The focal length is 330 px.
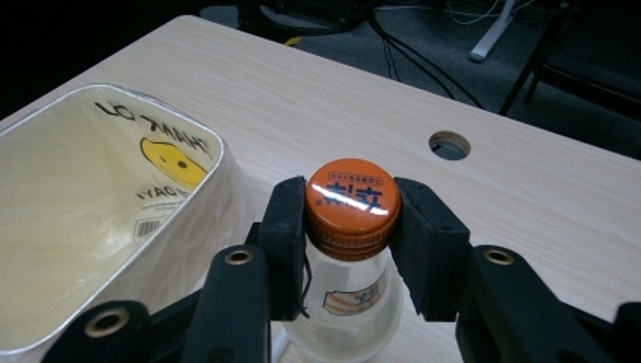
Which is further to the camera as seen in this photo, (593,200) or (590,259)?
(593,200)

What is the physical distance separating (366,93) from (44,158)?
1.203 ft

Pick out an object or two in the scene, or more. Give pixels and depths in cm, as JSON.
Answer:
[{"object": "orange cap", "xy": [353, 198], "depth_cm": 9.0}]

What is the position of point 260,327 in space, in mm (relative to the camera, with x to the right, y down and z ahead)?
(-9, 23, 52)

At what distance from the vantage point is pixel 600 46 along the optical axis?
0.88 metres

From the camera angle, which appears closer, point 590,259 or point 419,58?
point 590,259

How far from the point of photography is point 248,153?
1.324 feet

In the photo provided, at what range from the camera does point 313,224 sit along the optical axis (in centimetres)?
8.9

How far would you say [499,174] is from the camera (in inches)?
14.64

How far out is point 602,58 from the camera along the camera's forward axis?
84.5 centimetres

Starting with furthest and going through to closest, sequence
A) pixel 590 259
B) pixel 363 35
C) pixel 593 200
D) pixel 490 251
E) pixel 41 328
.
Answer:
pixel 363 35 → pixel 593 200 → pixel 590 259 → pixel 41 328 → pixel 490 251

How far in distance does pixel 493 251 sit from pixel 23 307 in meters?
0.34

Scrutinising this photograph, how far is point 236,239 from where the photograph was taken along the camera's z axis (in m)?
0.24

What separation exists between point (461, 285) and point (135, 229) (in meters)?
0.35

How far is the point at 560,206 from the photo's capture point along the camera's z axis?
345mm

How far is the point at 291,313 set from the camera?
8.0cm

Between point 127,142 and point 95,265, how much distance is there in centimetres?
12.1

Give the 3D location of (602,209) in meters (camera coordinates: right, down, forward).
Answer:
(0.296, 0.030, 0.342)
